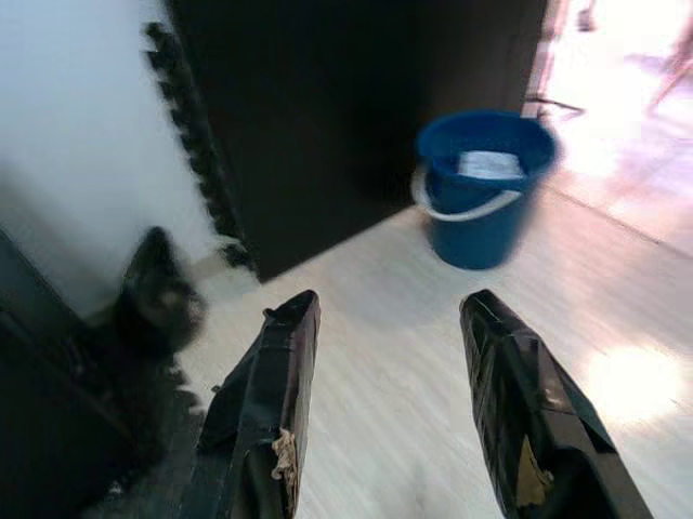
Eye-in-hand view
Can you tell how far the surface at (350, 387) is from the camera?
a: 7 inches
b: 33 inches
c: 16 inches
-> b: 33 inches
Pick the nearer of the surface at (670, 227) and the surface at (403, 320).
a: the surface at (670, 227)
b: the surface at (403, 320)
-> b: the surface at (403, 320)
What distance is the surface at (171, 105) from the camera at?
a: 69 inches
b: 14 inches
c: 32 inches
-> c: 32 inches
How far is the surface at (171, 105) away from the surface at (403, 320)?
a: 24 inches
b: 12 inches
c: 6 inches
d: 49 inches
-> a: 24 inches
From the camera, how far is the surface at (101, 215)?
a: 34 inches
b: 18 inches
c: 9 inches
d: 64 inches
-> a: 34 inches
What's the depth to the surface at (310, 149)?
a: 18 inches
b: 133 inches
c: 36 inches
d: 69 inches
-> c: 36 inches
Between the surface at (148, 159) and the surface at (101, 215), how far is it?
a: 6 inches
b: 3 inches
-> a: 6 inches
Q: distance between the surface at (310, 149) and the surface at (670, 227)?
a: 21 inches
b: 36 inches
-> b: 36 inches
